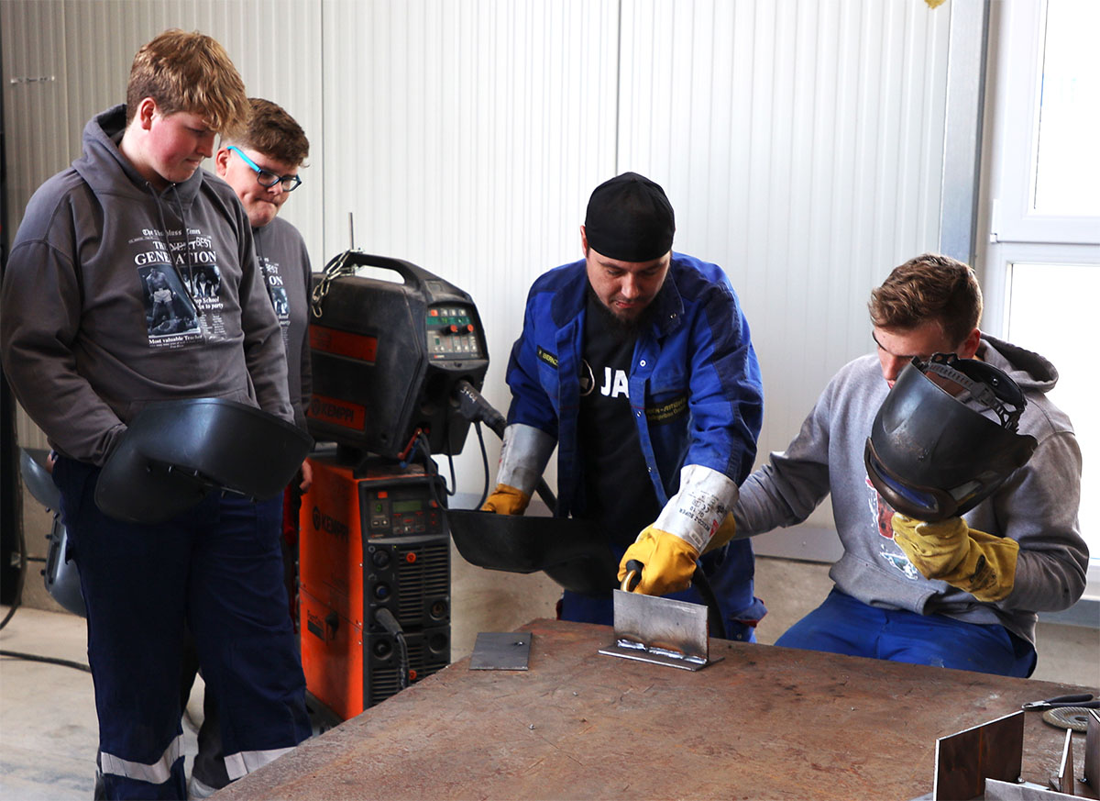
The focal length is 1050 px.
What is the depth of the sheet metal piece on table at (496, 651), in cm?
161.9
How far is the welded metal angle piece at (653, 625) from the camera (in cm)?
160.9
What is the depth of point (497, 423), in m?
2.41
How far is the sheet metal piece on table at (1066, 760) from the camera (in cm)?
113.5
